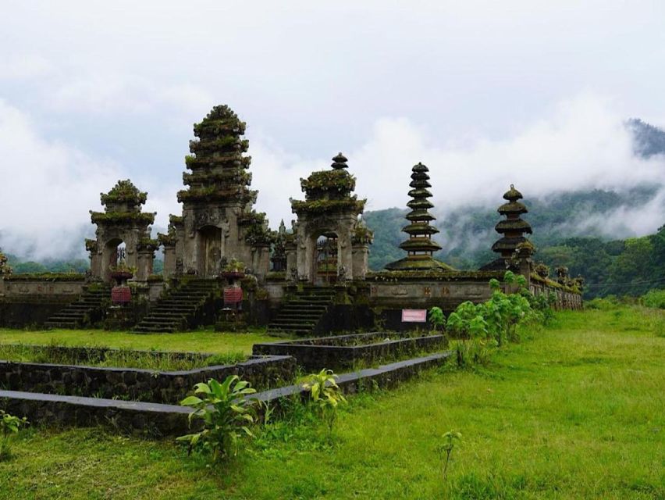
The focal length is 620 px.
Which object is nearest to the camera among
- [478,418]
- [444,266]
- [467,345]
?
[478,418]

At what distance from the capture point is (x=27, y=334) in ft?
81.5

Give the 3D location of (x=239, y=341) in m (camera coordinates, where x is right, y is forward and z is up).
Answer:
(-3.19, 21.20, -3.11)

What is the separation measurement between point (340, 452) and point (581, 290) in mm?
45682

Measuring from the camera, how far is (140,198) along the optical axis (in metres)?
31.4

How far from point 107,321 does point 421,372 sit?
18700 millimetres

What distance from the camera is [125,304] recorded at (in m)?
27.3

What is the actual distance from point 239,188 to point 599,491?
952 inches

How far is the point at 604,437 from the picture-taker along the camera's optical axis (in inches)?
300

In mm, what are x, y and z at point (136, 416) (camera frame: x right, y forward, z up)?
(-2347, 7449, -1991)

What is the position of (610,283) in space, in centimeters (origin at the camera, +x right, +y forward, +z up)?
(3242, 7231, -396)

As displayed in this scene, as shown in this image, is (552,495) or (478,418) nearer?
(552,495)

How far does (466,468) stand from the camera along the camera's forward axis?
6.31 m

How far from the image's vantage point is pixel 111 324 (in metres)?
26.9

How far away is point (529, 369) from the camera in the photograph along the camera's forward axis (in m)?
13.4

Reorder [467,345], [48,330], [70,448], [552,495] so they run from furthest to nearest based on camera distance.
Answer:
1. [48,330]
2. [467,345]
3. [70,448]
4. [552,495]

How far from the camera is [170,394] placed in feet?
28.1

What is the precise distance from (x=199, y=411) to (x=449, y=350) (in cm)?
981

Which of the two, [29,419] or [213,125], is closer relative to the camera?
[29,419]

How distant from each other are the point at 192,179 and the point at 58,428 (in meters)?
22.7

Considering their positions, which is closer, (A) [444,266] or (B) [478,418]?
(B) [478,418]

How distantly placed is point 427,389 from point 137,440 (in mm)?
5382

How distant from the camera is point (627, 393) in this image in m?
10.2
